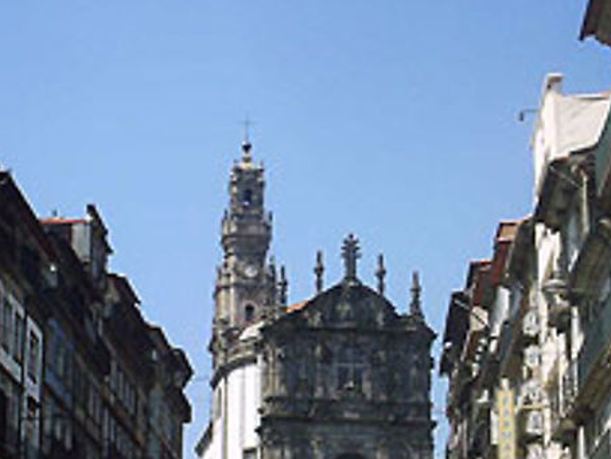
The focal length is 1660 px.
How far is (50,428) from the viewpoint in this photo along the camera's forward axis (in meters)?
58.2

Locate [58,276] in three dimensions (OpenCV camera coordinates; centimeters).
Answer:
(-894, 171, 6015)

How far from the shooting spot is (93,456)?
221ft

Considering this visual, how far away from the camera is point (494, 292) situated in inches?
2692

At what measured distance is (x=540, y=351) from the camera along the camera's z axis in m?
51.8

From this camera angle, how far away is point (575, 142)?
154 ft

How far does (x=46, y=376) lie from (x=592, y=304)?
23831mm

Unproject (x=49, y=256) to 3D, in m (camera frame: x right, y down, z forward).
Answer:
(-9.02, 0.95, 58.48)

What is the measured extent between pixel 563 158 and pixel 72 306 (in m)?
25.3

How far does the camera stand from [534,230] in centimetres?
5224

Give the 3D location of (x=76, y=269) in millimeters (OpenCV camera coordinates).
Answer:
(-8787, 1551, 63618)

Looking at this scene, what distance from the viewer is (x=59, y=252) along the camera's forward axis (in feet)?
199

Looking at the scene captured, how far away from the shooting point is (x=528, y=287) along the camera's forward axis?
54906 millimetres

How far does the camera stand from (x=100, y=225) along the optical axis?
72142 mm
